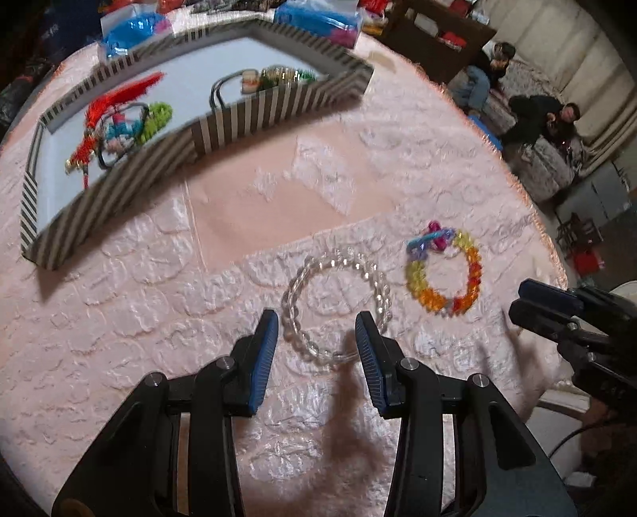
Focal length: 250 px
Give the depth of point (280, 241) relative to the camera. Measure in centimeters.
14.2 cm

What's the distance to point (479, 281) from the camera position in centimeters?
15.9 cm

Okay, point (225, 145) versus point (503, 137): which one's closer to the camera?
Point (225, 145)

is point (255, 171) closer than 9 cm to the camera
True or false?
False

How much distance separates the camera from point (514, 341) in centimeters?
15.0 cm

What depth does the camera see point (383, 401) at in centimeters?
6.8 cm

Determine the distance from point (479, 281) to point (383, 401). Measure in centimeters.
14.2 cm

